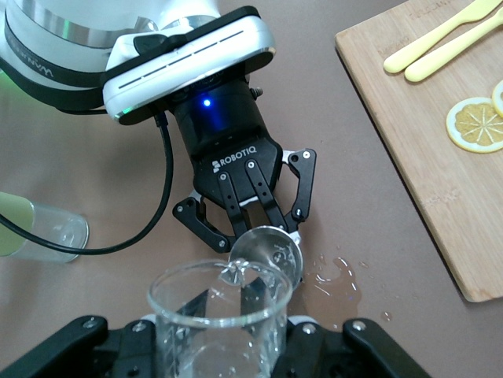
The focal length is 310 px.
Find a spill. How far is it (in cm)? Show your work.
Pixel: (331, 293)
Opposite edges: (308, 273), (357, 311)
Apparent span = √((357 − 308)² + (311 − 273)²) = 62 px
Physical span ≈ 5.9 cm
Depth = focal length × physical span / apparent span = 310 × 5.9 / 62 = 29.5 cm
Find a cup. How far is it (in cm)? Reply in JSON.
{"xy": [221, 310], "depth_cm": 15.0}
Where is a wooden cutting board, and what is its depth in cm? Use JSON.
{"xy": [454, 184], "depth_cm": 28.6}
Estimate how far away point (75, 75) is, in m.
0.25
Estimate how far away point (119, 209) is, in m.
0.43
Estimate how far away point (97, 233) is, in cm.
43.0
